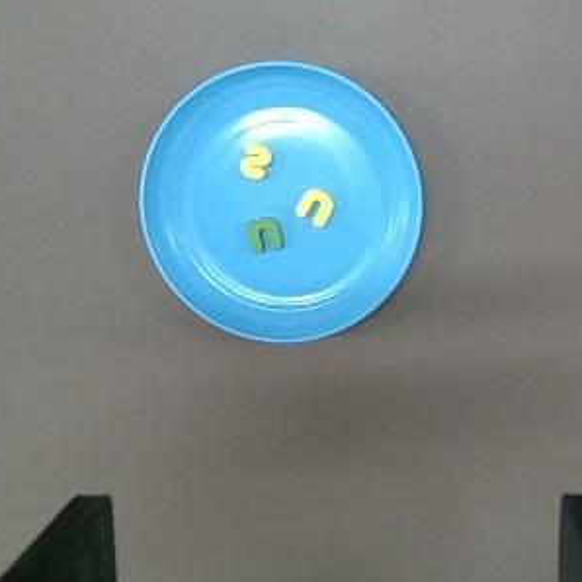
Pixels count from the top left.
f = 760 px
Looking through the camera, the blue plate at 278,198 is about 546 mm away.
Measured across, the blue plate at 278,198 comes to 196 mm.
